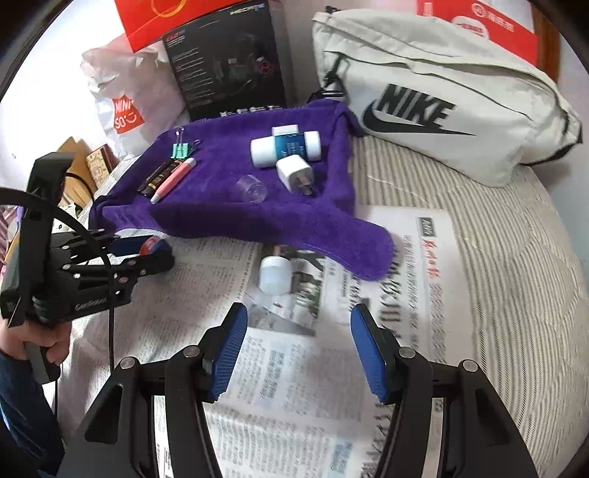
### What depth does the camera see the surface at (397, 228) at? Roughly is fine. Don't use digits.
eighteen centimetres

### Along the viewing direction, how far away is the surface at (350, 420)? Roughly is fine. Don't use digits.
ten centimetres

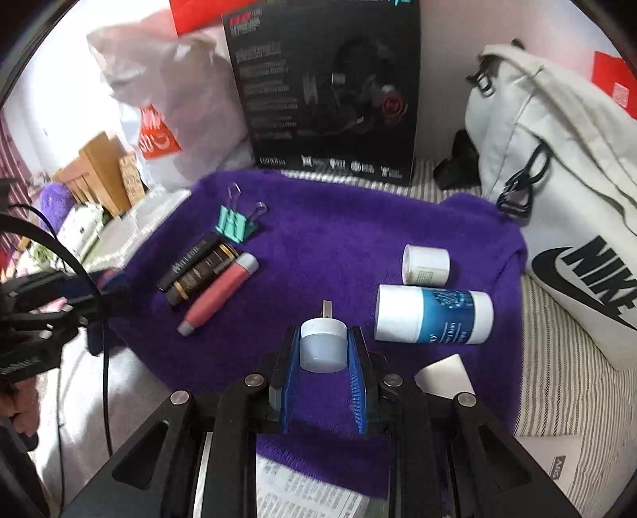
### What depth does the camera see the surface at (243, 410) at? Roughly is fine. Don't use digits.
six centimetres

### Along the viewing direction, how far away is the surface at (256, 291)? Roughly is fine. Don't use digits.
nineteen centimetres

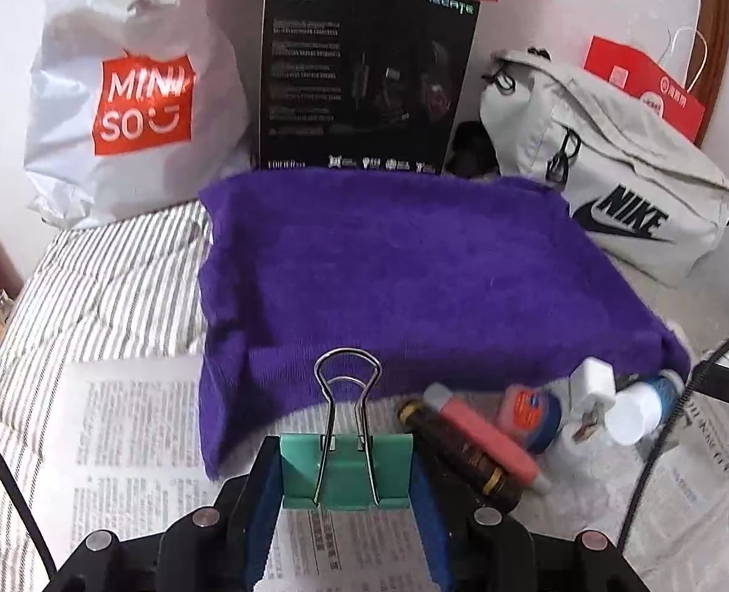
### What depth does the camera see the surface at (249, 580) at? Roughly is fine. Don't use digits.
five centimetres

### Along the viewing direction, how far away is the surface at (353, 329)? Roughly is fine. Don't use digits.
twenty-three centimetres

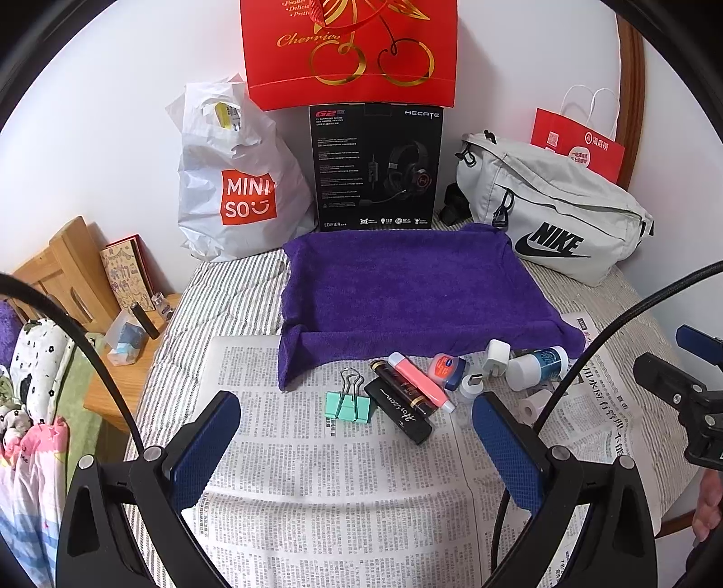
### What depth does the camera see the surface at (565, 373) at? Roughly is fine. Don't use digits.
twenty-seven centimetres

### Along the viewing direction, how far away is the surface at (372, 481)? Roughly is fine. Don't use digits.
twenty-one centimetres

